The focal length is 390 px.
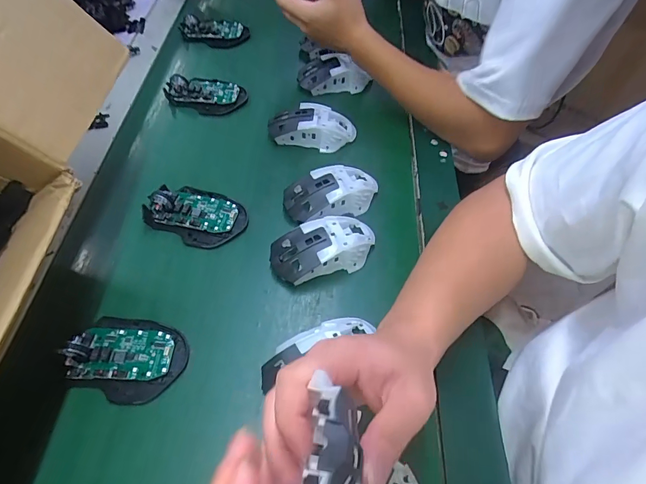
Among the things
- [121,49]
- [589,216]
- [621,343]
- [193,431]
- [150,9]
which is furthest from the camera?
[150,9]

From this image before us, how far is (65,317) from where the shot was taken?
0.450 m

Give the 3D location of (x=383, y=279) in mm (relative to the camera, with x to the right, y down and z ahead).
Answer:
(66, 41, 429)

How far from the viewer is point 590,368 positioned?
0.283 m

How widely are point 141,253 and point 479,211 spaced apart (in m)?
0.362

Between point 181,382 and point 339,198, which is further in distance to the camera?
point 339,198

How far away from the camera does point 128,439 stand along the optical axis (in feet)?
1.088

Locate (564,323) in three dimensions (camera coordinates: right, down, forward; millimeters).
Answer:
(231, 78, 376)

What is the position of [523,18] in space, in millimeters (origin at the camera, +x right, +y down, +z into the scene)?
(211, -235, 413)

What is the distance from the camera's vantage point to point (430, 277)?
1.107ft

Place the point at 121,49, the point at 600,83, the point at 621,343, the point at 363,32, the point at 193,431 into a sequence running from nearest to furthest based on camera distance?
the point at 621,343 < the point at 193,431 < the point at 121,49 < the point at 363,32 < the point at 600,83

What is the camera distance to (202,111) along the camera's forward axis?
565mm

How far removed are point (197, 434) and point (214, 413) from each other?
0.067 ft

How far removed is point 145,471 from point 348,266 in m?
0.257

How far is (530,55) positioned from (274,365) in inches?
16.17

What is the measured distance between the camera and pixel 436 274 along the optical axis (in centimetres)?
33.9

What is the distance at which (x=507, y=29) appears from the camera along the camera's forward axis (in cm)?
42.3

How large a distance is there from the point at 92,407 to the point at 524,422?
14.90 inches

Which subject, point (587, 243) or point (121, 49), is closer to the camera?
point (587, 243)

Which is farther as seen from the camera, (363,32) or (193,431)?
(363,32)

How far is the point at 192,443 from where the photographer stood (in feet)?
1.086

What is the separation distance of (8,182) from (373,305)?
350 millimetres

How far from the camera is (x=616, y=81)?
43.45 inches
